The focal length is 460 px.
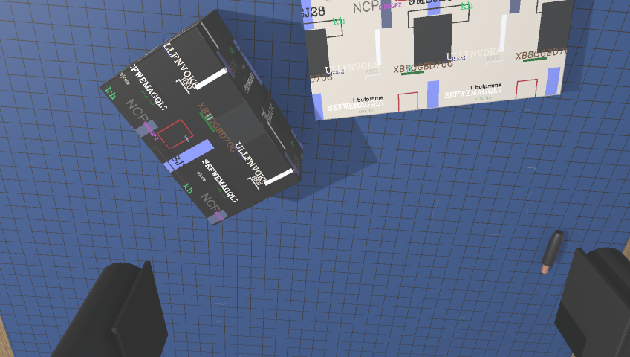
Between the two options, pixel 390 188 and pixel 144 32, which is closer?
pixel 144 32

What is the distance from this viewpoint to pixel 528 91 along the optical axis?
33.1cm

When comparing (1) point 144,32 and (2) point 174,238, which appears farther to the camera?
(2) point 174,238

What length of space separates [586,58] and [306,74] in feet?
0.686

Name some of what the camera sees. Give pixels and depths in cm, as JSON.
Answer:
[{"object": "plug", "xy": [552, 251], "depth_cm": 41.7}, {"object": "box", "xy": [209, 120], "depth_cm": 30.1}]

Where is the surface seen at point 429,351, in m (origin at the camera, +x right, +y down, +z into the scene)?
(0.122, 0.185, 0.493)

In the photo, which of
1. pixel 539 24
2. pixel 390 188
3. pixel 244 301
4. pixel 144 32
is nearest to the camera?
pixel 539 24

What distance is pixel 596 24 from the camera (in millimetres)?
332

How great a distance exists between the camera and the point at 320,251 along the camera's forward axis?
0.429 m

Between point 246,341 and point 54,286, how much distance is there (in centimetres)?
19.6

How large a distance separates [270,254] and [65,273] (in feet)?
0.649

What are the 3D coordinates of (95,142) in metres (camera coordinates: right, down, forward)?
(-0.179, -0.029, 0.375)

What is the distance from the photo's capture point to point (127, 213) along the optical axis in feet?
1.340

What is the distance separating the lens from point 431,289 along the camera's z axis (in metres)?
0.451

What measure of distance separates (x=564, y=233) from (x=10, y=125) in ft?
1.581

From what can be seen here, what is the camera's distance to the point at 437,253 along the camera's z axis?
1.411 ft

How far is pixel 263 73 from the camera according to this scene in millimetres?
348

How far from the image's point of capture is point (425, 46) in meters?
0.316
